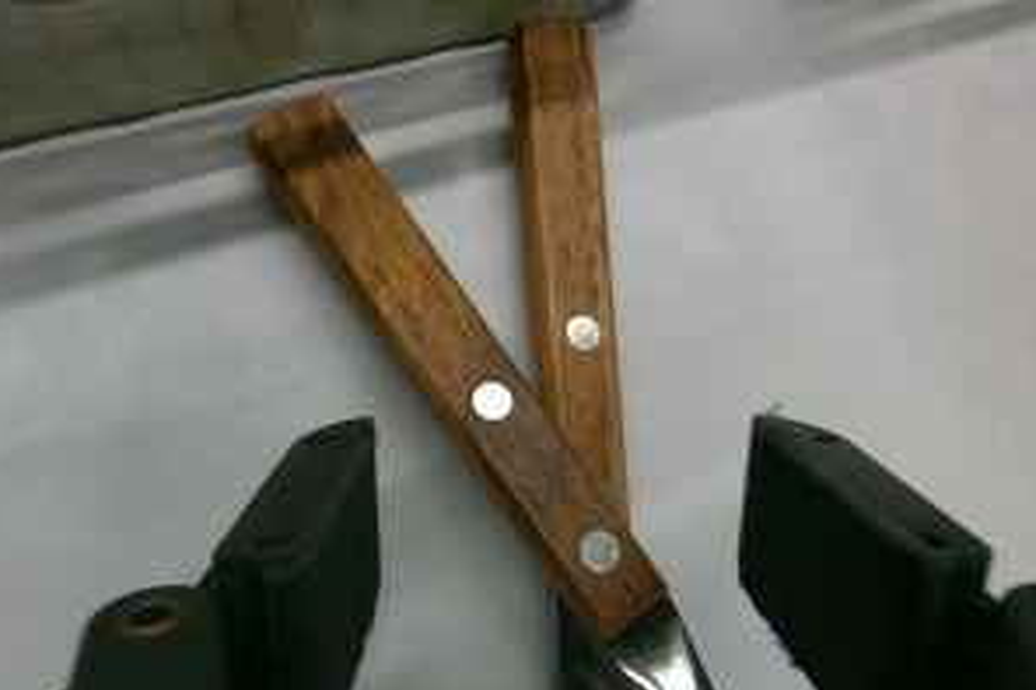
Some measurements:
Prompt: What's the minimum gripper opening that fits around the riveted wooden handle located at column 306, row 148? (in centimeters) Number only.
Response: 1.3

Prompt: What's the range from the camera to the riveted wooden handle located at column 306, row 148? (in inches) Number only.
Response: 4.8

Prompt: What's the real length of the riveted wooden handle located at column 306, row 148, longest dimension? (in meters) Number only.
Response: 0.098

